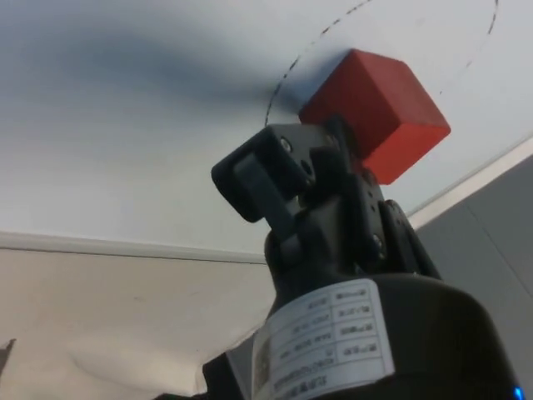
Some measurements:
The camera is 0.150 m above the tabletop.
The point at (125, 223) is 0.000 m above the tabletop.
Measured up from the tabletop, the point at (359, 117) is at 0.032 m.
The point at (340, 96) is 0.015 m above the tabletop.
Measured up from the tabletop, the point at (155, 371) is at 0.019 m.
